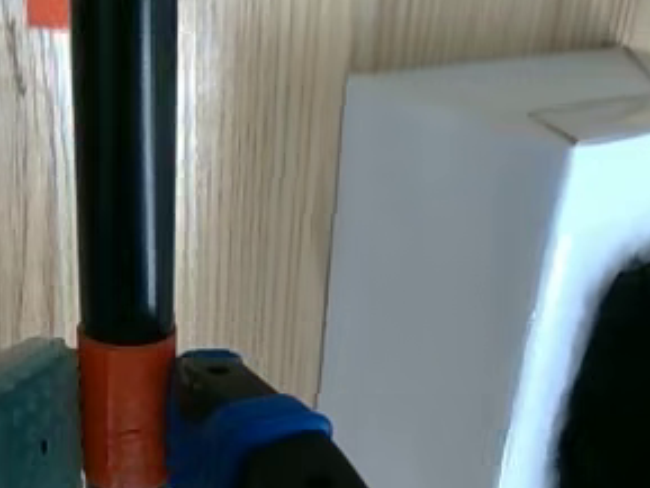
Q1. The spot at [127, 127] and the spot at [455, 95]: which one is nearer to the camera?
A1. the spot at [127, 127]

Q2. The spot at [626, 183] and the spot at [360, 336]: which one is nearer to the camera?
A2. the spot at [626, 183]

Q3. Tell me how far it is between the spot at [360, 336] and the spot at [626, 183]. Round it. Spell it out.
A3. four inches

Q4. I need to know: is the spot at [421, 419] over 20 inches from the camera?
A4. no

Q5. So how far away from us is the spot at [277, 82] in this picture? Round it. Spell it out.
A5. nine inches

